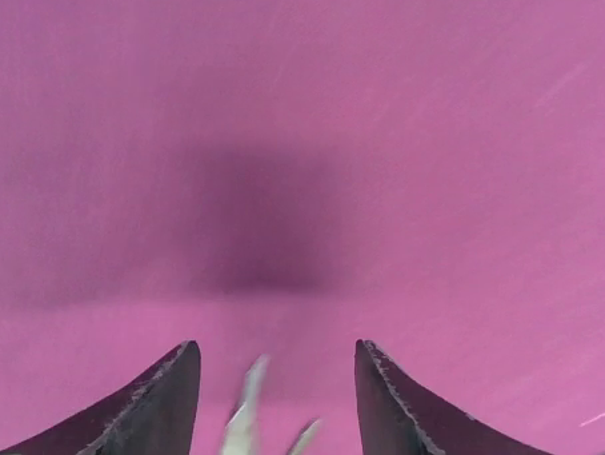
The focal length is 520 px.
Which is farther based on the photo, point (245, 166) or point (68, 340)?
point (68, 340)

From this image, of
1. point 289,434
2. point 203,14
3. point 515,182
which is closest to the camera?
point 203,14

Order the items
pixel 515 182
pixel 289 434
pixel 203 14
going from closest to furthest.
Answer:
pixel 203 14 < pixel 515 182 < pixel 289 434

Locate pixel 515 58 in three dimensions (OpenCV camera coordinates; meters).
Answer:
(0.060, -0.047, 0.148)

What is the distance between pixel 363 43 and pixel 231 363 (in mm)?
116

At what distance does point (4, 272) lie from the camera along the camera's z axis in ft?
0.539

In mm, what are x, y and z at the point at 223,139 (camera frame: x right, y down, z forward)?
(-23, -25, 152)

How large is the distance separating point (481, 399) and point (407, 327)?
2.02 inches

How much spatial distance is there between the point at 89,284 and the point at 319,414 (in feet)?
0.325

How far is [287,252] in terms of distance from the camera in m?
0.169

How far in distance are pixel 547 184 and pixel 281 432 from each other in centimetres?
13.4

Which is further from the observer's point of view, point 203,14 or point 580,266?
point 580,266

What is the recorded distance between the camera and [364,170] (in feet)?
0.521

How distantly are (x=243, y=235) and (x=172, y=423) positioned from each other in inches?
2.71

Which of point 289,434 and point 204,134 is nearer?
point 204,134

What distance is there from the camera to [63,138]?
14.8cm

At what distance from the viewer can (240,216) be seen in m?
0.162

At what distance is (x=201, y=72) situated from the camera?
0.470 ft

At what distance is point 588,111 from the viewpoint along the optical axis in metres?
0.156

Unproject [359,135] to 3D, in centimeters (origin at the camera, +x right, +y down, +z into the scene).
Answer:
(1.7, -2.7, 15.4)

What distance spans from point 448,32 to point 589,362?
0.464ft

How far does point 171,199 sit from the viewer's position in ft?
0.519

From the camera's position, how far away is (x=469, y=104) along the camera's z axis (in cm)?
15.3
